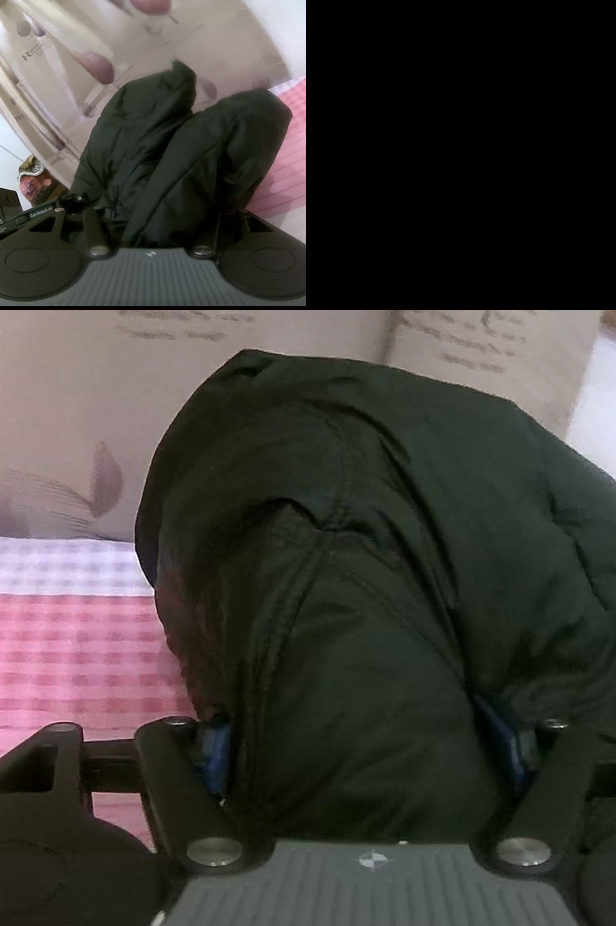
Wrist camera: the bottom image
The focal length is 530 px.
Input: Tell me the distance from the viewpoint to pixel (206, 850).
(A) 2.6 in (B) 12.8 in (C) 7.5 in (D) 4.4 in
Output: (A) 2.6 in
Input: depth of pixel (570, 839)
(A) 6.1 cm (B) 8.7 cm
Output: (A) 6.1 cm
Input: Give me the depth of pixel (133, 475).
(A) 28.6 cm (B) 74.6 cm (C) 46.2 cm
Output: (C) 46.2 cm
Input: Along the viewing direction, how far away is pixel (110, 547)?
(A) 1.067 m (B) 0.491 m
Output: (B) 0.491 m
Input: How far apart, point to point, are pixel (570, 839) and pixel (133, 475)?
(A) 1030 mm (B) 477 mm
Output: (B) 477 mm
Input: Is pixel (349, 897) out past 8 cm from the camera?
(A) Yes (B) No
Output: (B) No
